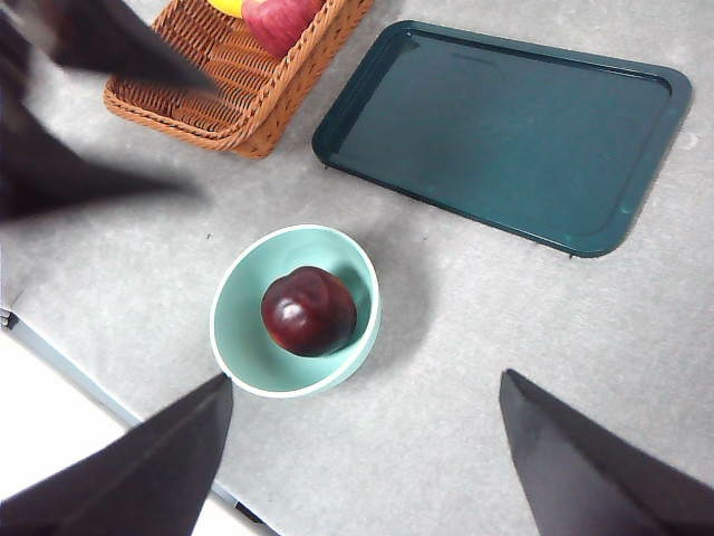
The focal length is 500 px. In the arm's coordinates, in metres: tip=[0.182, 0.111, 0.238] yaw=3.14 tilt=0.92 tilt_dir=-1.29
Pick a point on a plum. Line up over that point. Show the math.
Plum: at (309, 312)
Spot straight below the gripper: (487, 481)
Error right in the image ≈ -0.087 m
Error up in the image ≈ 0.089 m
Image right, in the arm's axes = (cos(yaw), sin(yaw)) = (cos(3.14), sin(3.14)) = (-1.000, 0.002)
Image up, in the arm's axes = (-sin(yaw), cos(yaw)) = (-0.002, -1.000)
Move = error right × image right + error up × image up = -0.087 × (-1.000, 0.002) + 0.089 × (-0.002, -1.000) = (0.087, -0.089) m
New position = tip + move = (0.182, 0.111) + (0.087, -0.089) = (0.269, 0.022) m
Distance to move = √(0.087² + (-0.089)²) = 0.124 m
Lined up to begin with (within 0.02 m)? 0.124 ≥ 0.02, so no
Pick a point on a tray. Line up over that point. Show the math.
Tray: at (501, 134)
Spot straight below the gripper: (487, 481)
Error right in the image ≈ 0.040 m
Error up in the image ≈ 0.249 m
Image right, in the arm's axes = (cos(yaw), sin(yaw)) = (cos(3.14), sin(3.14)) = (-1.000, 0.002)
Image up, in the arm's axes = (-sin(yaw), cos(yaw)) = (-0.002, -1.000)
Move = error right × image right + error up × image up = 0.040 × (-1.000, 0.002) + 0.249 × (-0.002, -1.000) = (-0.040, -0.249) m
New position = tip + move = (0.182, 0.111) + (-0.040, -0.249) = (0.142, -0.138) m
Distance to move = √((-0.040)² + (-0.249)²) = 0.252 m
Lined up to begin with (within 0.02 m)? 0.252 ≥ 0.02, so no
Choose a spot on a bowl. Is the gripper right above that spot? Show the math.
Bowl: at (240, 335)
Spot straight below the gripper: (487, 481)
Error right in the image ≈ -0.147 m
Error up in the image ≈ 0.088 m
Image right, in the arm's axes = (cos(yaw), sin(yaw)) = (cos(3.14), sin(3.14)) = (-1.000, 0.002)
Image up, in the arm's axes = (-sin(yaw), cos(yaw)) = (-0.002, -1.000)
Move = error right × image right + error up × image up = -0.147 × (-1.000, 0.002) + 0.088 × (-0.002, -1.000) = (0.147, -0.088) m
New position = tip + move = (0.182, 0.111) + (0.147, -0.088) = (0.329, 0.023) m
Distance to move = √(0.147² + (-0.088)²) = 0.171 m
Lined up (within 0.02 m)? 0.171 ≥ 0.02, so no
